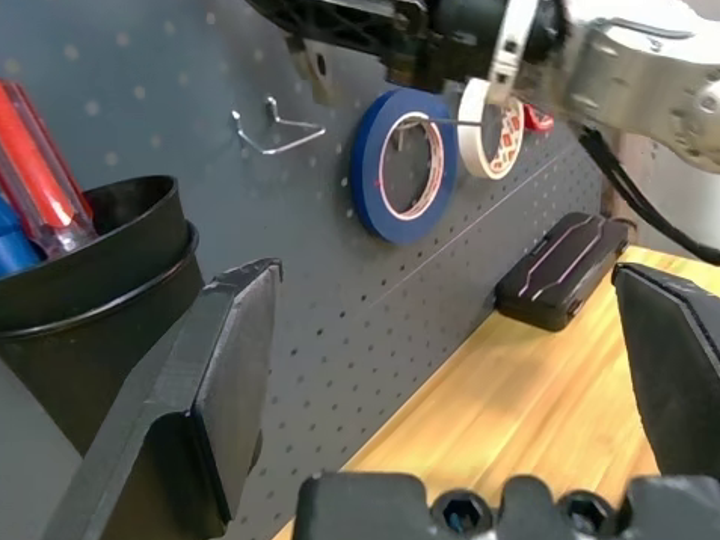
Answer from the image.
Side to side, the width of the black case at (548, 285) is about 8.3 cm.
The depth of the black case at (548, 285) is 62.5 cm.
